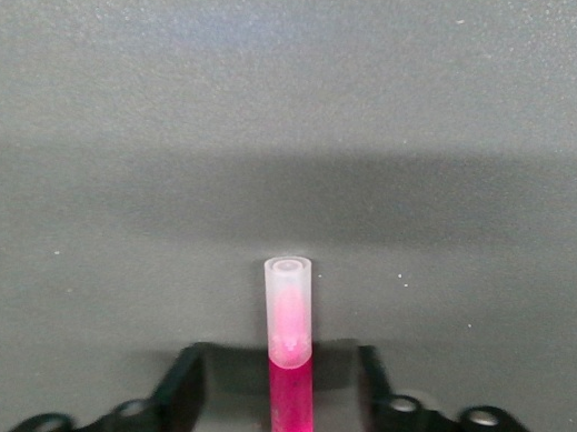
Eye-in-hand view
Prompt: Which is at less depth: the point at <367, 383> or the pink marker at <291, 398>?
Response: the point at <367, 383>

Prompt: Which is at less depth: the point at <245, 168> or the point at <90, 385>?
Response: the point at <245, 168>

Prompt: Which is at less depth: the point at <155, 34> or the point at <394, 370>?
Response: the point at <155, 34>

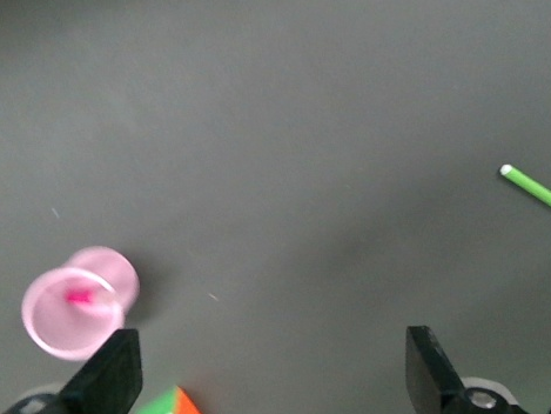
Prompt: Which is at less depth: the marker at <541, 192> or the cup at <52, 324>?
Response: the cup

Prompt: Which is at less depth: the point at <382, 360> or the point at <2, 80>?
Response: the point at <2, 80>

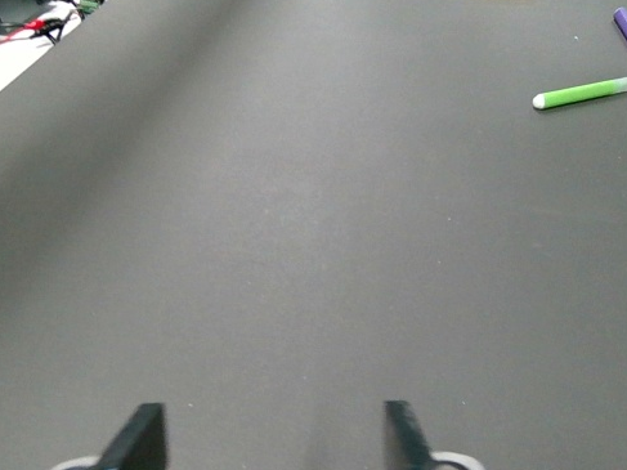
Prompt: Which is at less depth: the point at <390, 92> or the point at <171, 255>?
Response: the point at <171, 255>

